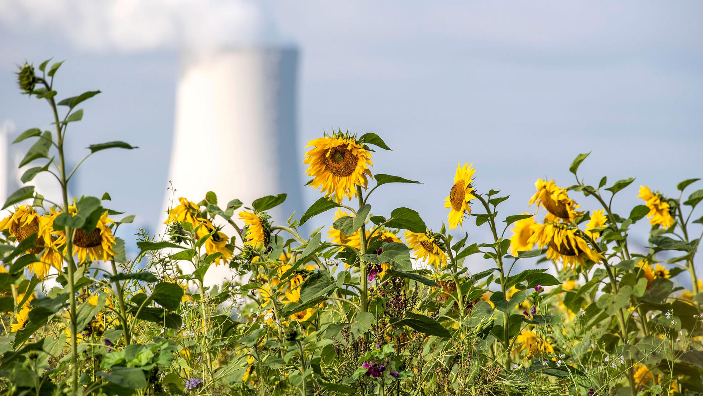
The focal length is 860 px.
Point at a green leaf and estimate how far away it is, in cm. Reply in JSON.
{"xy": [422, 325], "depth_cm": 198.8}
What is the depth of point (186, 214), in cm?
255.0
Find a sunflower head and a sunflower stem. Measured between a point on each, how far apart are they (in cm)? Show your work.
Sunflower head: pixel (338, 165), depth ≈ 211.4 cm
Sunflower stem: pixel (360, 260), depth ≈ 203.0 cm
Offset in the image plane ≈ 23.3 cm
Depth offset = 211.4 − 203.0 = 8.4 cm
Straight-line distance = √(offset in the image plane² + depth offset²) = √(23.3² + 8.4²) = 24.8 cm
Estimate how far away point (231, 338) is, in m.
2.34
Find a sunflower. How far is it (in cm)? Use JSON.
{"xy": [562, 243], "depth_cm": 247.8}
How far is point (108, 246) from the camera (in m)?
2.01
